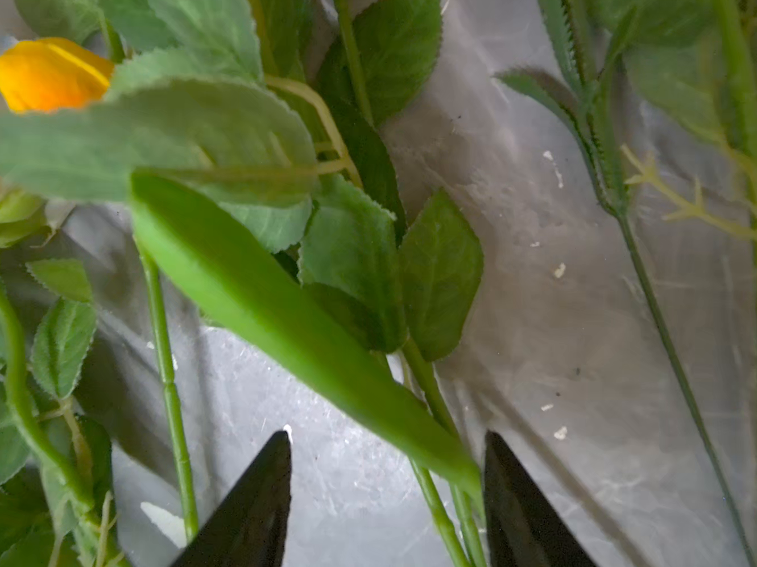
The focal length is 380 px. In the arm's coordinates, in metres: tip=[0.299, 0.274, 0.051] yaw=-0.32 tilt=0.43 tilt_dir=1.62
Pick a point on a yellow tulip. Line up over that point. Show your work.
Yellow tulip: pixel (50, 75)
Going straight down, the gripper lands at: (401, 375)
Gap right in the image ~ -0.091 m
Gap up in the image ~ 0.089 m
Image right, in the arm's axes = (cos(yaw), sin(yaw)) = (cos(-0.32), sin(-0.32)) = (0.949, -0.315)
Image up, in the arm's axes = (-sin(yaw), cos(yaw)) = (0.315, 0.949)
Move = gap right * image right + gap up * image up = -0.091 * (0.949, -0.315) + 0.089 * (0.315, 0.949) = (-0.058, 0.113) m
Goal = tip + move = (0.299, 0.274) + (-0.058, 0.113) = (0.241, 0.387) m
Length of the move = sqrt((-0.058)**2 + 0.113**2) = 0.127 m
Lined up before the move (within 0.02 m)? 0.127 >= 0.02, so no
